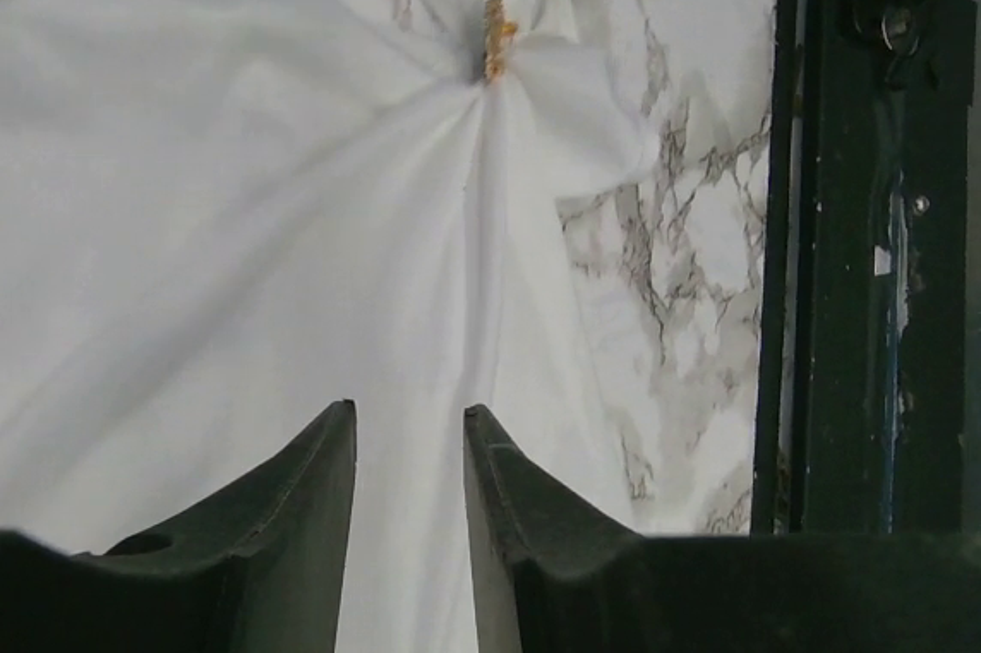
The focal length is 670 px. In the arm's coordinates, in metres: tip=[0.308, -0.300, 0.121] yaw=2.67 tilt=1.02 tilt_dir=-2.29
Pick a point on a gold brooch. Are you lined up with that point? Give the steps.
Gold brooch: pixel (498, 31)
Where the gripper would land if lowered vertically: (317, 412)
Offset right in the picture ≈ 0.063 m
Offset up in the picture ≈ 0.145 m
Picture right, in the arm's axes = (cos(yaw), sin(yaw)) = (cos(2.67), sin(2.67)) = (-0.891, 0.454)
Picture up, in the arm's axes = (-sin(yaw), cos(yaw)) = (-0.454, -0.891)
Move = offset right * picture right + offset up * picture up = 0.063 * (-0.891, 0.454) + 0.145 * (-0.454, -0.891) = (-0.122, -0.101) m
Target = tip + move = (0.308, -0.300) + (-0.122, -0.101) = (0.186, -0.401) m
Distance to move = sqrt((-0.122)^2 + (-0.101)^2) = 0.158 m
Lined up (within 0.02 m)? 0.158 >= 0.02, so no
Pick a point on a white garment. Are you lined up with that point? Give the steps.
White garment: pixel (204, 206)
Where the gripper would land if lowered vertically: (317, 412)
Offset right in the picture ≈ -0.040 m
Offset up in the picture ≈ 0.070 m
Picture right, in the arm's axes = (cos(yaw), sin(yaw)) = (cos(2.67), sin(2.67)) = (-0.891, 0.454)
Picture up, in the arm's axes = (-sin(yaw), cos(yaw)) = (-0.454, -0.891)
Move = offset right * picture right + offset up * picture up = -0.040 * (-0.891, 0.454) + 0.070 * (-0.454, -0.891) = (0.004, -0.081) m
Target = tip + move = (0.308, -0.300) + (0.004, -0.081) = (0.312, -0.381) m
Distance to move = sqrt(0.004^2 + (-0.081)^2) = 0.081 m
Lined up (within 0.02 m)? 0.081 >= 0.02, so no
